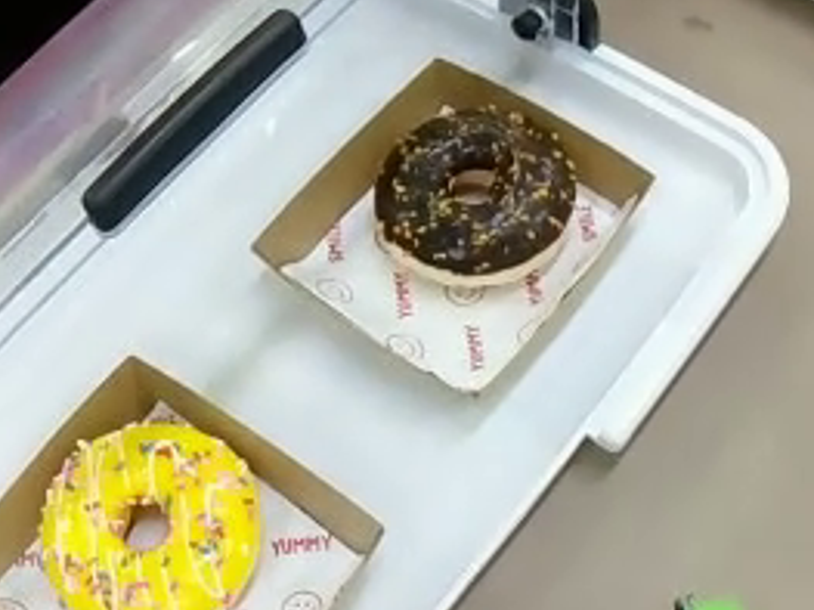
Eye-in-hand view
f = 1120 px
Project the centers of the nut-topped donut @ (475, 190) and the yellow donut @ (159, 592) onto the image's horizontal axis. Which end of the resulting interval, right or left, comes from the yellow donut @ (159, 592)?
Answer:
left
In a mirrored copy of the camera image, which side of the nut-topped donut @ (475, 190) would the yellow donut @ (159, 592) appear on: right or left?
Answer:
right
